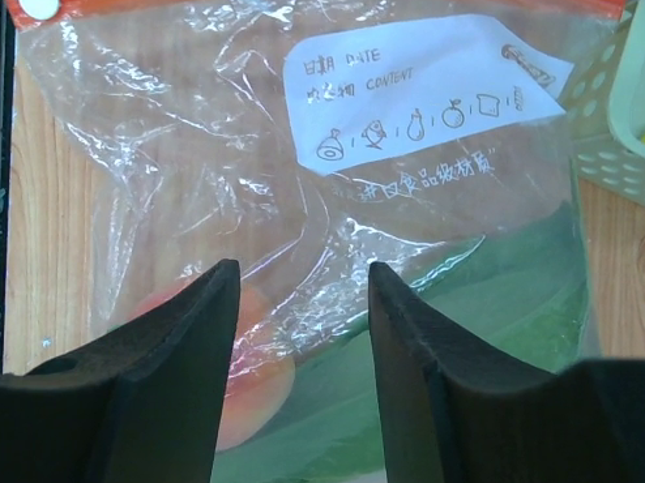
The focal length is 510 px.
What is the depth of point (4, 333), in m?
0.243
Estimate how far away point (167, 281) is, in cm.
25.7
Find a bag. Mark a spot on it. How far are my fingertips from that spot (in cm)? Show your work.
Where the fingertips would meet: at (301, 273), depth ~ 14.9 cm
Bag: at (302, 132), depth ~ 18.9 cm
Forward = object depth - fingertip depth = 18.9 - 14.9 = 4.0 cm
Right of the fingertips ~ -0.2 cm
Down from the fingertips ~ -4.7 cm
Total distance = sqrt(forward**2 + right**2 + down**2) = sqrt(4.0**2 + (-0.2)**2 + (-4.7)**2) = 6.2 cm
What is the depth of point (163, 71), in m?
0.199
